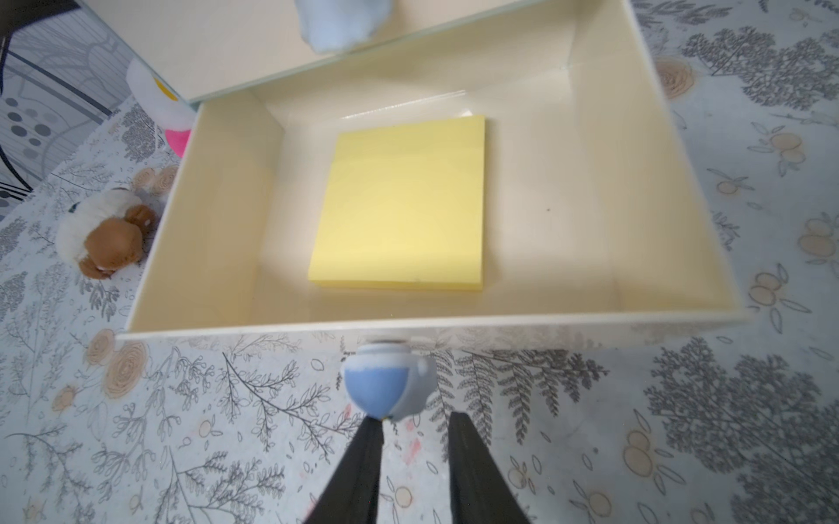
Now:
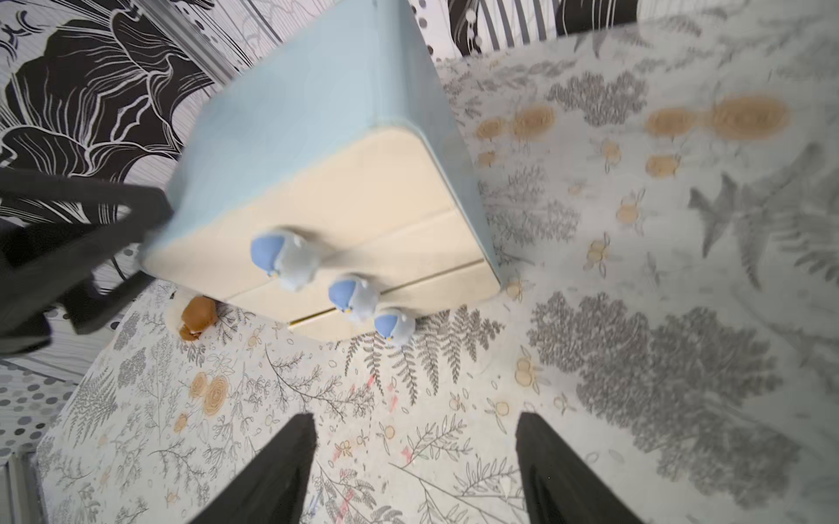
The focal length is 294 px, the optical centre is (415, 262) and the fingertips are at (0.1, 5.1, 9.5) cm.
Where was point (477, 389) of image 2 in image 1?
[557, 462]
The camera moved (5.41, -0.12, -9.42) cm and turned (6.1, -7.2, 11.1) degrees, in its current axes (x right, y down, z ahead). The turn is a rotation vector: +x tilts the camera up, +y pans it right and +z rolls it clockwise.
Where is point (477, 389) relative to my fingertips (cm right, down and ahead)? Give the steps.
Same point in image 1: (557, 462)
Lens distortion: small
With the camera's turn undone = (557, 462) rotated by (-6.1, 7.2, -11.1) degrees = (667, 490)
Shift in x = 667 − 477 = 190 px
Pixels from centre = 667 − 415 = 252 px
Depth = (focal length × move right − pixels from centre × move ahead) / shift = (294 × 5.41 − 252 × (-9.42)) / 190 = (1590.54 − (-2373.84)) / 190 = 3964.38 / 190 = 20.9 cm
Right of the camera ≈ 4.4 cm
Down from the camera ≈ 8.4 cm
Offset = (right, down, depth) − fingertips = (4.4, 8.4, 20.9) − (0.1, 5.1, 9.5) = (4.3, 3.3, 11.4) cm
Would closing now pinch that exact spot? no
